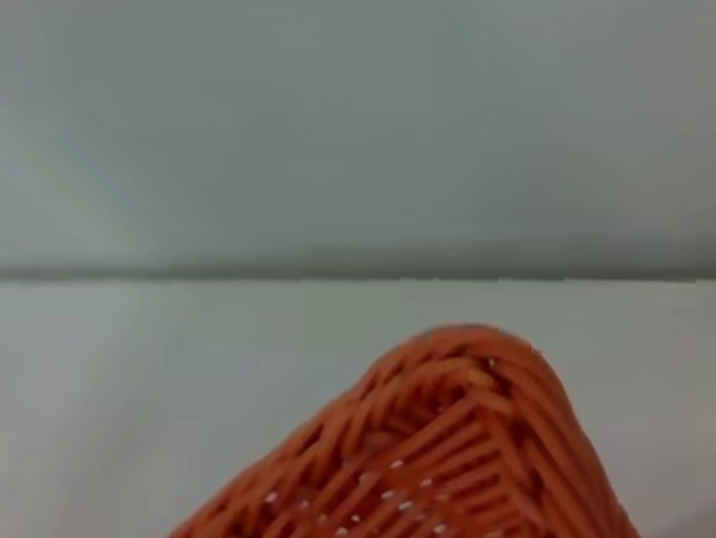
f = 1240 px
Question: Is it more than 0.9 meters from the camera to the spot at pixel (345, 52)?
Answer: No

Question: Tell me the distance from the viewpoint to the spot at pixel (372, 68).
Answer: 0.400 meters

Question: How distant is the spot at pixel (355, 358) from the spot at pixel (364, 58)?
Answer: 0.145 meters

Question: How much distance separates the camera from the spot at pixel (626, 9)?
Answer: 0.348 meters

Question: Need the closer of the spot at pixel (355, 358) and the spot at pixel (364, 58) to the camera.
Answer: The spot at pixel (364, 58)

